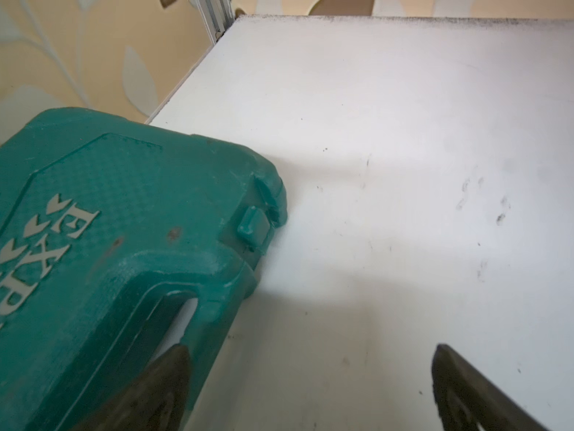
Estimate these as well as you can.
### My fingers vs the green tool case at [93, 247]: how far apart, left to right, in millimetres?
105 millimetres left.

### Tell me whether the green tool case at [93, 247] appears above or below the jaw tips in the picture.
Above.

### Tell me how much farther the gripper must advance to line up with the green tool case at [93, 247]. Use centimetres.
3.7 centimetres.

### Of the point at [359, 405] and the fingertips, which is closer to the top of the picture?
The fingertips.

